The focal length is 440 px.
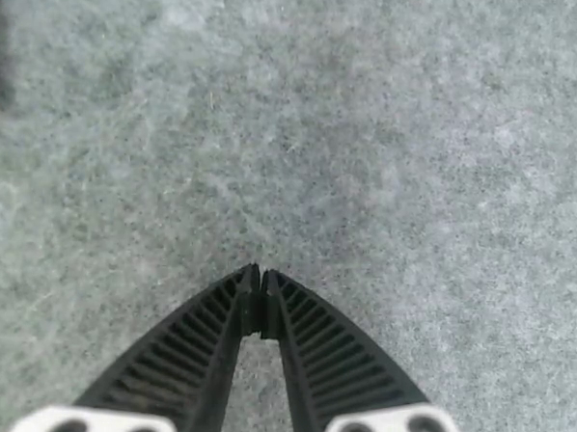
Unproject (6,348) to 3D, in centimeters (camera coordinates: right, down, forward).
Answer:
(-7.6, 3.6, 11.8)

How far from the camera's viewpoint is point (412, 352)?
15.7 cm

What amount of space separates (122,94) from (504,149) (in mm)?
142

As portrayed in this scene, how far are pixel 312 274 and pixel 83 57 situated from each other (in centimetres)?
9.7

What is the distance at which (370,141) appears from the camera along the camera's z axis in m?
0.16

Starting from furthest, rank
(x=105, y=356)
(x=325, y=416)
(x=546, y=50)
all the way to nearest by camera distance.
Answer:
(x=546, y=50), (x=105, y=356), (x=325, y=416)

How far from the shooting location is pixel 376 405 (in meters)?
0.08

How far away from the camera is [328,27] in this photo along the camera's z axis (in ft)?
0.51

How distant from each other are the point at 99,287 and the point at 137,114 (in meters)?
0.05

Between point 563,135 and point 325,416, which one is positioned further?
point 563,135

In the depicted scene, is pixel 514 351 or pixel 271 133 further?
pixel 514 351

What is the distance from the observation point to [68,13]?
0.421 feet

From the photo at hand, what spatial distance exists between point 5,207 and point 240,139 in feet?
0.23

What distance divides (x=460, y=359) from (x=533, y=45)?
130 millimetres

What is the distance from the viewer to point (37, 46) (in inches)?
4.93

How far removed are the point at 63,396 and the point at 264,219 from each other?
7.6 cm

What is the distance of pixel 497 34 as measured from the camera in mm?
176

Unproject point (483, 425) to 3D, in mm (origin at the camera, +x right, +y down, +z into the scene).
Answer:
(72, 77, 164)

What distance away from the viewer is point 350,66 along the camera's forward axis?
15.6cm

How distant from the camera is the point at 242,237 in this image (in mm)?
140

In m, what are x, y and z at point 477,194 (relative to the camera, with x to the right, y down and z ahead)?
(0.072, -0.008, 0.169)

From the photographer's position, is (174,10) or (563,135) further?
(563,135)

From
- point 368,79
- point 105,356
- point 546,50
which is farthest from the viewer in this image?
point 546,50
